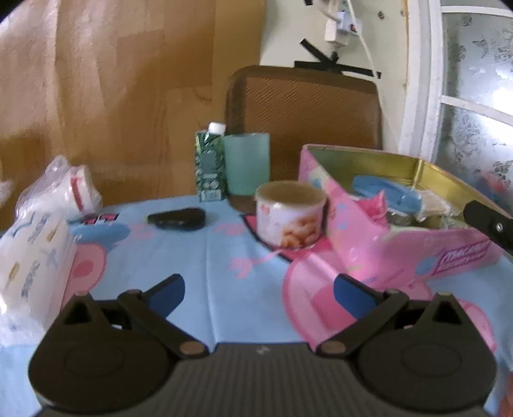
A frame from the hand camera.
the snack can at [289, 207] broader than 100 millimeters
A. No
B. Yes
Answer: A.
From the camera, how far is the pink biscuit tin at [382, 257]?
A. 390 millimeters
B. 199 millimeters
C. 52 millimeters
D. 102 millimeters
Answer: B.
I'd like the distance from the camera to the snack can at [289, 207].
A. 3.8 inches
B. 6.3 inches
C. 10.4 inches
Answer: C.
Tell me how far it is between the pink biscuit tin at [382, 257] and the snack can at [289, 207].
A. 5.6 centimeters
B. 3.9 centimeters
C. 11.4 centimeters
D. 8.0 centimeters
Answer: C.
